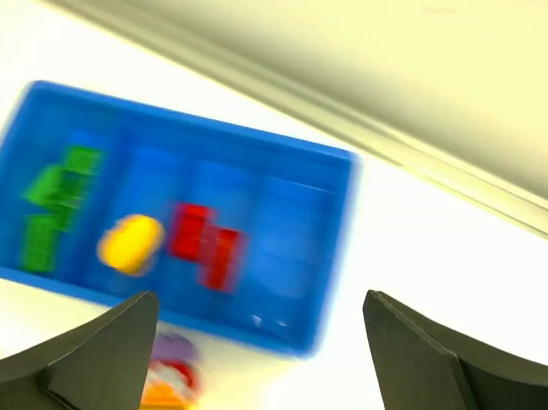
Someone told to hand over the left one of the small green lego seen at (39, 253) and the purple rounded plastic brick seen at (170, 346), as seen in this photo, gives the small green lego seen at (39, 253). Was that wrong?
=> no
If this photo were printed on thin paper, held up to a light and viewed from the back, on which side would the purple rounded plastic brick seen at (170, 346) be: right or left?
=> right
